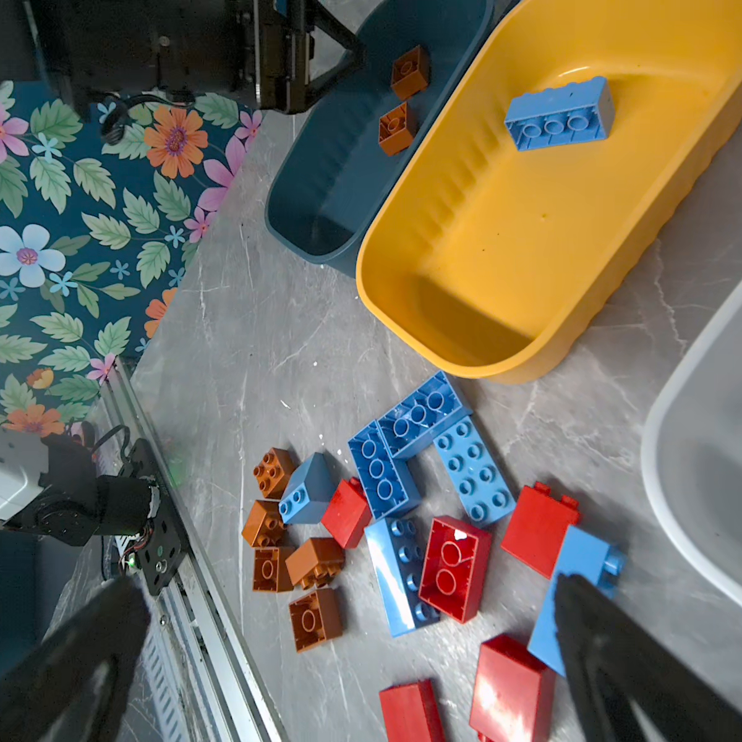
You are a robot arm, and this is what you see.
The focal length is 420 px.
Tell me whether the yellow tub at (506, 238) sits left of the fingers. No
What would it take, sideways and vertically, for the arm to point at the light blue lego at (567, 114)? (in inches) No need to be exact. Just the number. Count right and up as positive. +6, +4
